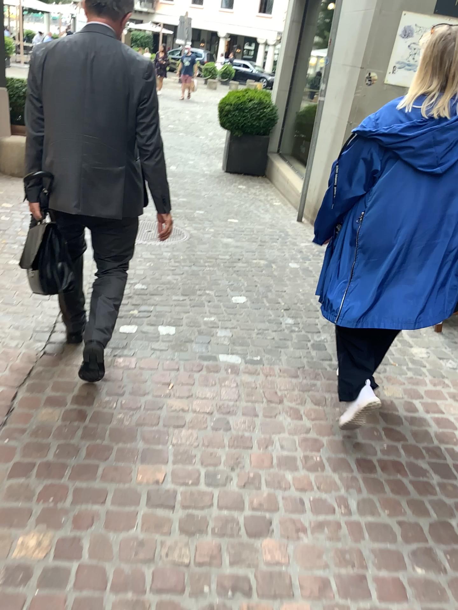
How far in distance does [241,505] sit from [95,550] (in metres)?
0.49

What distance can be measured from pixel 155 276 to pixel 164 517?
2127mm

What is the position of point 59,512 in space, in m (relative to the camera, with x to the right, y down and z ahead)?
(-0.53, 0.68, 1.61)

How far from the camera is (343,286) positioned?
193 centimetres

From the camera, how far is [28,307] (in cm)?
290

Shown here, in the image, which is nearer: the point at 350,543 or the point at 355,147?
the point at 350,543

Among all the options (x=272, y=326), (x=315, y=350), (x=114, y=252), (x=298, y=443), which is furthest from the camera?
(x=272, y=326)

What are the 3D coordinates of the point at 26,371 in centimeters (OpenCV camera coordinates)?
(-92, 34, 232)

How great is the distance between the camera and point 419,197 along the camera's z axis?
177 centimetres

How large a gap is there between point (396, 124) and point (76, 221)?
50.1 inches

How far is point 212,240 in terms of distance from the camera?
4418mm

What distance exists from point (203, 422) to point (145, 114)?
50.7 inches

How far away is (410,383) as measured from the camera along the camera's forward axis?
2.64m

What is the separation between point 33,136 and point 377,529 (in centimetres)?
194

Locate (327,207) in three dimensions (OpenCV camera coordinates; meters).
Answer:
(0.39, -0.36, 2.00)

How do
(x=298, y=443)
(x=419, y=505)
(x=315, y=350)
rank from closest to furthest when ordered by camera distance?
(x=419, y=505)
(x=298, y=443)
(x=315, y=350)

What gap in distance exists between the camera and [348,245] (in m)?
1.95

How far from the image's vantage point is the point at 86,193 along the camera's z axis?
203cm

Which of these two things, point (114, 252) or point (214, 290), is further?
point (214, 290)

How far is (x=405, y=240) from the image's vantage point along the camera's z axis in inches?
71.5

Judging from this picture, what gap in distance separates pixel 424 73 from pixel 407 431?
1.45 metres

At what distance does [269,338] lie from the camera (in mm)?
2893

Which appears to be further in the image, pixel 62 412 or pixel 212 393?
pixel 212 393
